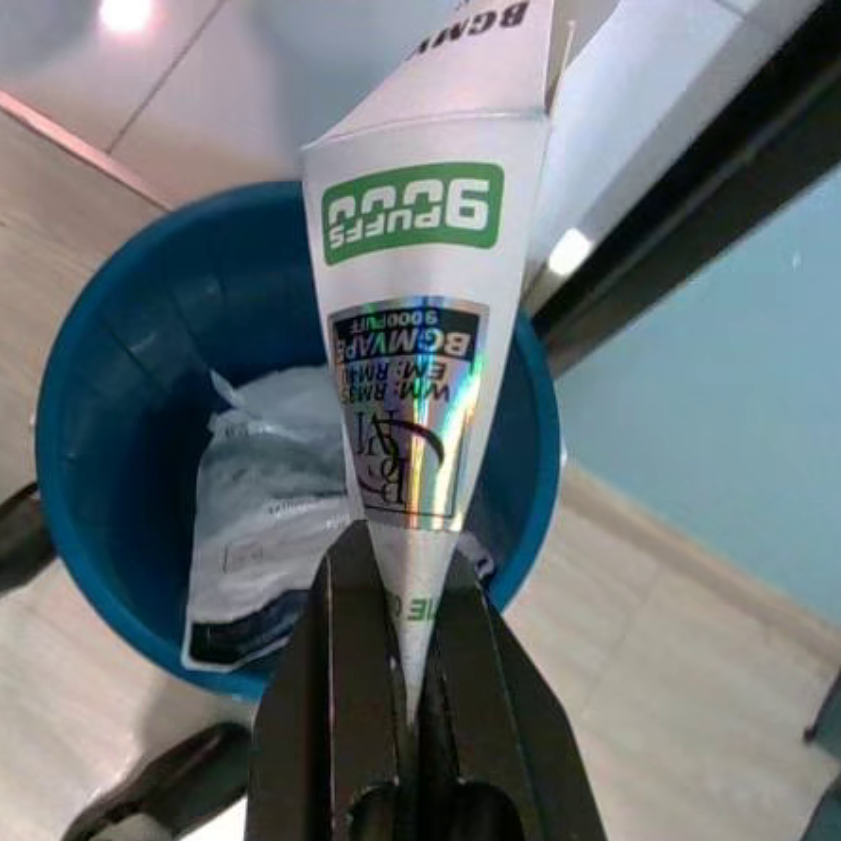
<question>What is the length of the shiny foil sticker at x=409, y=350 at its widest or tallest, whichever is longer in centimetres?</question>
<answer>2.2 cm</answer>
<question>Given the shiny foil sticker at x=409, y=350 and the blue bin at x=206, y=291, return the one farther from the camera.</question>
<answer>the blue bin</answer>
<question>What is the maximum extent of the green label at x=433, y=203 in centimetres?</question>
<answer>1.8 cm</answer>
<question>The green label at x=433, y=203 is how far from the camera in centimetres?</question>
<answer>7.5 cm</answer>
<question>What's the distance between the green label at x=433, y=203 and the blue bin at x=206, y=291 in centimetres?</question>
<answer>45.4 cm</answer>
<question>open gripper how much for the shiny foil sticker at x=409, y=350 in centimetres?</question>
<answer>1.3 cm</answer>
